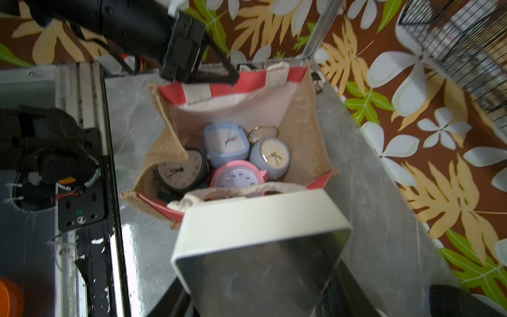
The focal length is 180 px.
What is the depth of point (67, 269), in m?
0.30
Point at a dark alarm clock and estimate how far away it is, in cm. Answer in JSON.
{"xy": [180, 176], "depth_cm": 31.3}
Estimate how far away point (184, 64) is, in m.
0.20
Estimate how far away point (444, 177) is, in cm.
46.2
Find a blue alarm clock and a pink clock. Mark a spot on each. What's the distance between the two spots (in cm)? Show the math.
Blue alarm clock: pixel (226, 142), depth ≈ 36.6 cm
Pink clock: pixel (238, 173), depth ≈ 34.9 cm
Difference across the image ≈ 6.4 cm
Depth difference = 36.6 − 34.9 = 1.7 cm
Total distance = √(difference across the image² + depth difference²) = √(6.4² + 1.7²) = 6.6 cm
